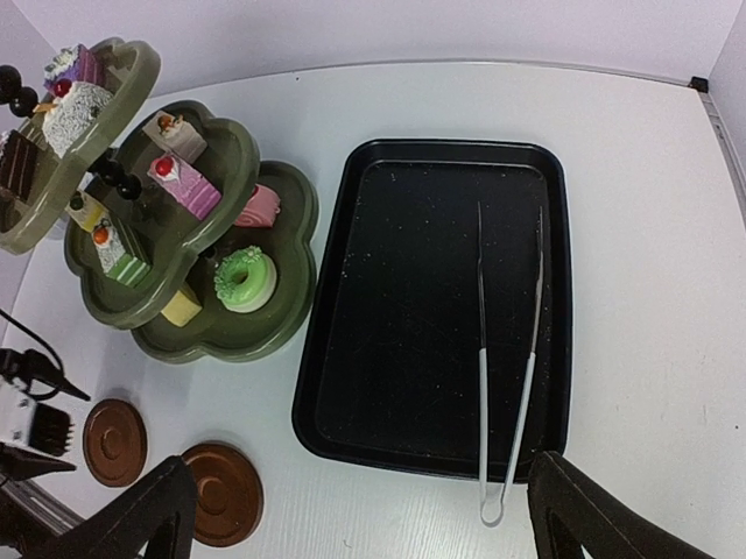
Operator: Holding which one near the lens would still let the robot see more of the scene, the black tray @ column 387, row 395 or the green doughnut?
Robot: the green doughnut
Operator: Could the robot's hand less easily wrap fully around the black tray @ column 387, row 395 than around the green doughnut?
Robot: yes
